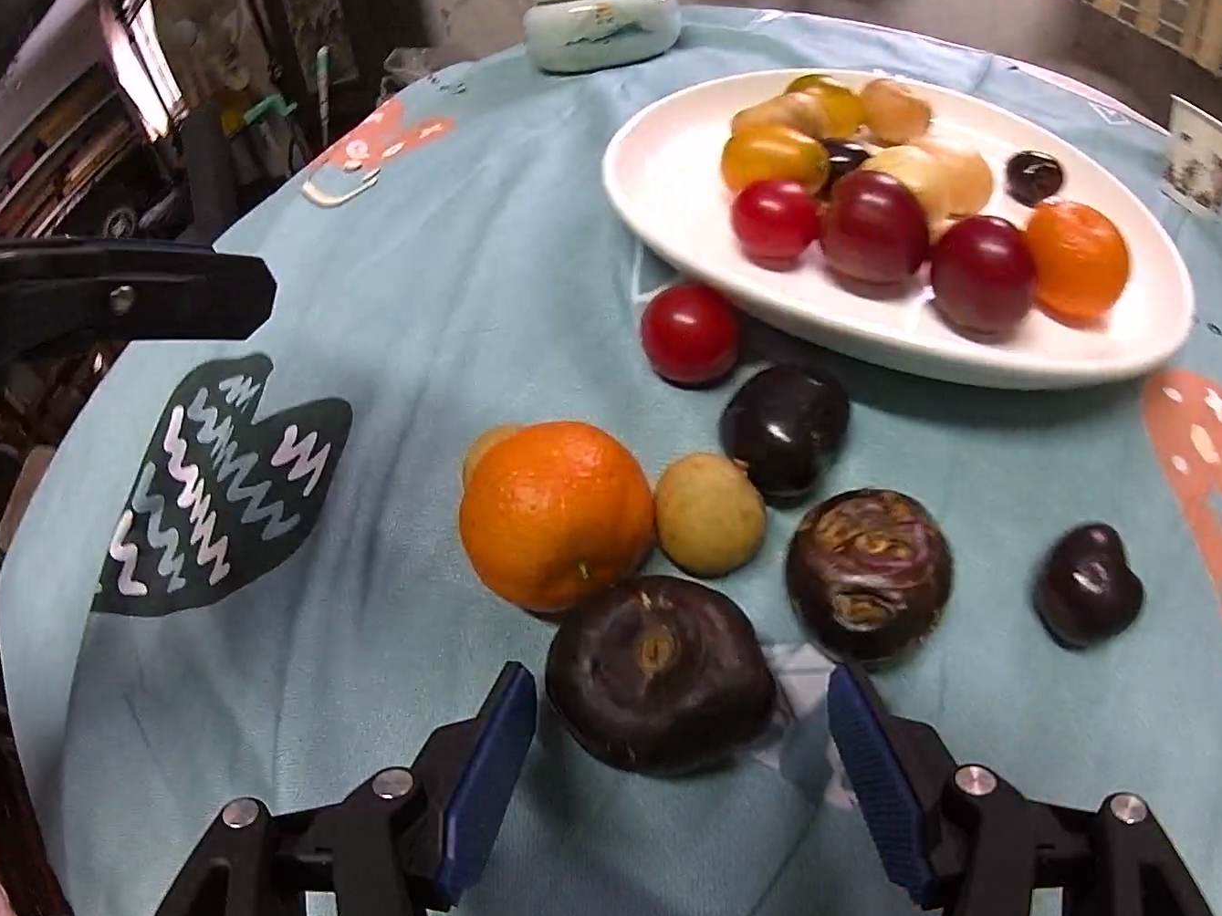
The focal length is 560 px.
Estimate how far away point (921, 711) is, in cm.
12.1
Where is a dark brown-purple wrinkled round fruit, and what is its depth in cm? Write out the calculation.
Pixel: (659, 680)
Endpoints: (561, 716), (756, 636)
Apparent size = √((756 - 561)² + (716 - 636)²) = 211 px
True size ≈ 4.4 cm
Distance from the camera = focal length × true size / apparent size = 560 × 4.4 / 211 = 11.7 cm
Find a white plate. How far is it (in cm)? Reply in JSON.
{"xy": [659, 165], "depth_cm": 20.8}
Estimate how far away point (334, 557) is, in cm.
14.9
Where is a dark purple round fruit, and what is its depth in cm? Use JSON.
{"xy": [984, 272], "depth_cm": 14.0}
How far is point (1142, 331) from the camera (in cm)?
14.4
